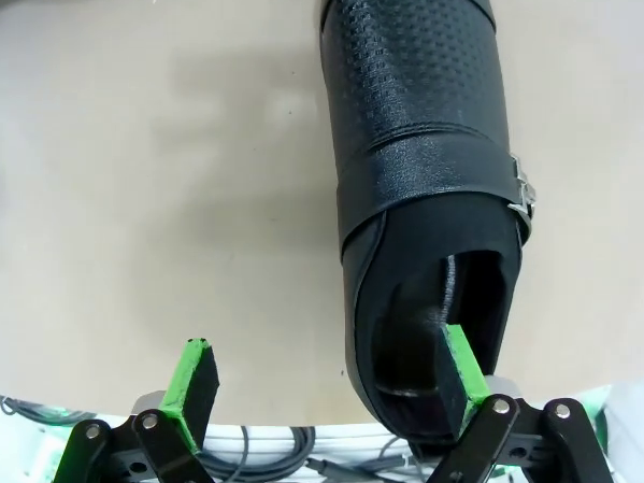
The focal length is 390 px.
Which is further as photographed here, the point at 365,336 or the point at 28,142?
the point at 28,142

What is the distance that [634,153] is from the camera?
8.15 inches

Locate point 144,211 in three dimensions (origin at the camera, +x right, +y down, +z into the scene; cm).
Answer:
(-9.7, -1.7, 19.9)

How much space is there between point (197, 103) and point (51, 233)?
0.398ft

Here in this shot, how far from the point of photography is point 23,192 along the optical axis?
0.186 meters

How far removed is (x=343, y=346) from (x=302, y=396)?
49 mm

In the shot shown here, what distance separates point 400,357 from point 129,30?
0.662 feet

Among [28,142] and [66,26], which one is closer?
[66,26]

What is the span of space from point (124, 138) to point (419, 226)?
6.22 inches

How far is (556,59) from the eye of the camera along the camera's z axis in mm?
184

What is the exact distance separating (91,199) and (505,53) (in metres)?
0.245

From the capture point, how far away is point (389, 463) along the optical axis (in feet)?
1.599

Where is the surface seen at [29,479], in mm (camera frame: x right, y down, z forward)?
(-395, 317, 344)

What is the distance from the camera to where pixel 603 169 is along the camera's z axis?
209 mm

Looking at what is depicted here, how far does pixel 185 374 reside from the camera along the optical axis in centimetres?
11.1

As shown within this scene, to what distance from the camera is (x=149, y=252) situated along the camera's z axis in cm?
20.7

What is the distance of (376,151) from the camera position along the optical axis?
12.9 cm

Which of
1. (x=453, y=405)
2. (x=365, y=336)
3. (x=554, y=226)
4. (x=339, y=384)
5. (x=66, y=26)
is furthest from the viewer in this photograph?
(x=339, y=384)

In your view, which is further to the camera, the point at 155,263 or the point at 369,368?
the point at 155,263

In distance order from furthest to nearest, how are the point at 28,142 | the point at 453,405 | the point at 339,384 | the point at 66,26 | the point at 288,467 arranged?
the point at 288,467, the point at 339,384, the point at 28,142, the point at 66,26, the point at 453,405

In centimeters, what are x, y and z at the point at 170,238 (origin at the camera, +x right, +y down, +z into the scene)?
(-8.4, -0.2, 20.5)

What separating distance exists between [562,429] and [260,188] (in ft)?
0.561

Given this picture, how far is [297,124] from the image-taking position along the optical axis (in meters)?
0.190
